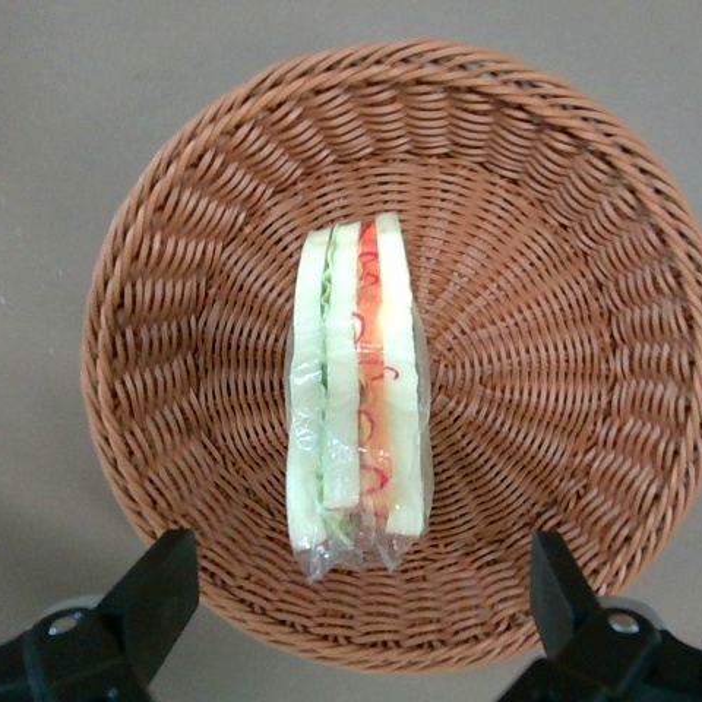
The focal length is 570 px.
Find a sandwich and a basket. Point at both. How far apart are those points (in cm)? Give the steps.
Sandwich: pixel (354, 388), depth ~ 20.1 cm
Basket: pixel (566, 366), depth ~ 29.6 cm
Difference across the image ~ 10.1 cm
Depth difference = 29.6 - 20.1 = 9.5 cm
Straight-line distance = sqrt(difference across the image**2 + depth difference**2) = sqrt(10.1**2 + 9.5**2) = 13.9 cm
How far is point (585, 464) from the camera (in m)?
0.305
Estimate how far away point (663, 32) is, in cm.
28.3
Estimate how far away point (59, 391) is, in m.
0.314
